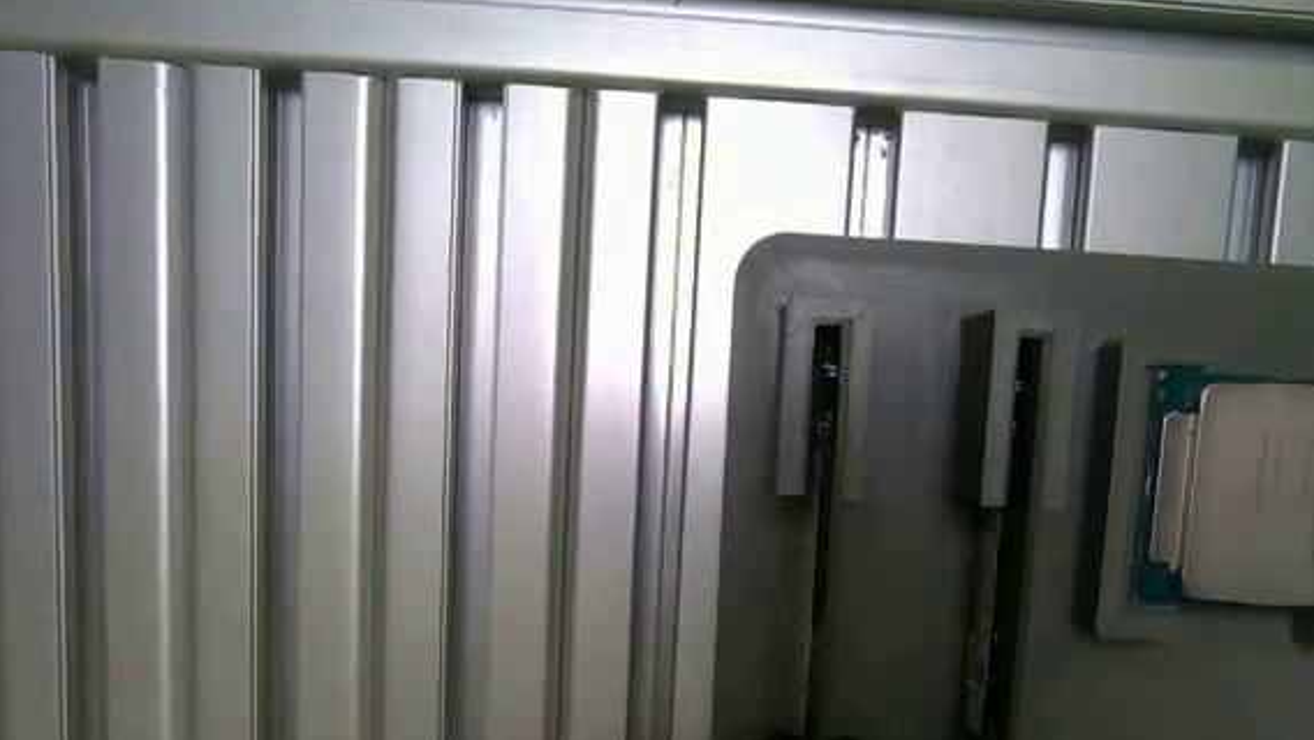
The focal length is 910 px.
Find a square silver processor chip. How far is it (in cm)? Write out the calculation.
Pixel: (1280, 484)
Endpoints: (1273, 603), (1291, 384)
Apparent size = sqrt((1291 - 1273)^2 + (603 - 384)^2) = 220 px
Real size ≈ 4.1 cm
Depth = focal length * real size / apparent size = 910 * 4.1 / 220 = 17.0 cm
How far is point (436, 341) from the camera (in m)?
0.187
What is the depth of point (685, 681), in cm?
19.4
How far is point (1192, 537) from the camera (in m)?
0.169
